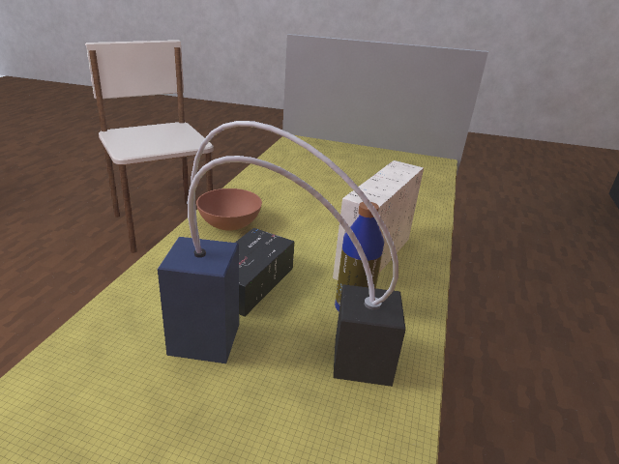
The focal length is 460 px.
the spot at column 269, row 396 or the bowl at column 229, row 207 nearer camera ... The spot at column 269, row 396.
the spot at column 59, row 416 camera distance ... 564 mm.
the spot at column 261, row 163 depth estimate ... 538 mm.
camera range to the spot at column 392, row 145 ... 1533 mm.
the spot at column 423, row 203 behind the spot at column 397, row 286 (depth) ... 325 mm.
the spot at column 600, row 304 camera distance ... 2002 mm.
